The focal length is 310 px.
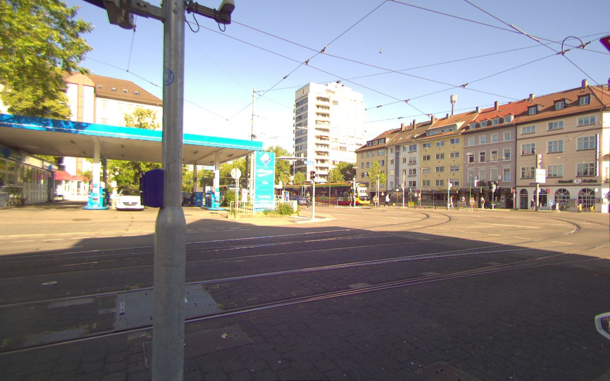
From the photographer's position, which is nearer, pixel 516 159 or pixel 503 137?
pixel 516 159

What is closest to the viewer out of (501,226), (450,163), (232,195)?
(501,226)

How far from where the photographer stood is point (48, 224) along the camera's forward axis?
1280 centimetres

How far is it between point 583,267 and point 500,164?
5916 cm

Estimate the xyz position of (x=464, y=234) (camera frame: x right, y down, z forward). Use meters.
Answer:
(5.48, 1.41, 10.93)

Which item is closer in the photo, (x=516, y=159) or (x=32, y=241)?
(x=32, y=241)

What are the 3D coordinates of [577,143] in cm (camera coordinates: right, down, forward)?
(4123, -718, 4782)

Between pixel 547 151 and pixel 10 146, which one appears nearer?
pixel 10 146

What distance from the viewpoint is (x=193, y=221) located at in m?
14.9

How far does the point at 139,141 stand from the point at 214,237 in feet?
54.2

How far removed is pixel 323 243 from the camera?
8369 millimetres

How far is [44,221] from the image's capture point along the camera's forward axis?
13653 mm

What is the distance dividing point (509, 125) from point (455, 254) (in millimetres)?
59741

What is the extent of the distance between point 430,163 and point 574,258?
219ft

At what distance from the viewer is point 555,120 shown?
4985 centimetres

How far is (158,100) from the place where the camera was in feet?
5.21

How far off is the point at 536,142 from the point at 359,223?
5277cm

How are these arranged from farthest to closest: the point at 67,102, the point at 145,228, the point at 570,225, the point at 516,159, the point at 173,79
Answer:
the point at 516,159
the point at 67,102
the point at 570,225
the point at 145,228
the point at 173,79

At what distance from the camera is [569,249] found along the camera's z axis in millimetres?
8302

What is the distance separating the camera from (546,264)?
6.32 meters

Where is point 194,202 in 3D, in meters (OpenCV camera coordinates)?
(-11.20, 0.92, 31.02)

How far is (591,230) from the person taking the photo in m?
13.1

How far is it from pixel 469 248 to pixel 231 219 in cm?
1152
